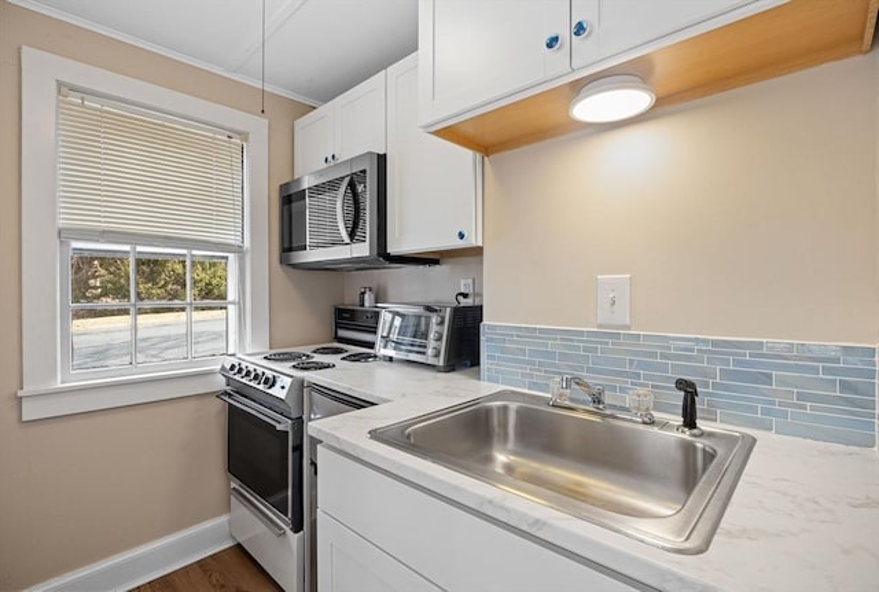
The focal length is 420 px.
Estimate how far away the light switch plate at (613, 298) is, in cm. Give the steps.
Endpoints: (613, 275), (613, 328)
Physical size ~ 15.5 cm
Size in pixels = 328 - 275 = 53 px
Depth = focal length * physical size / size in pixels = 420 * 15.5 / 53 = 122.8 cm
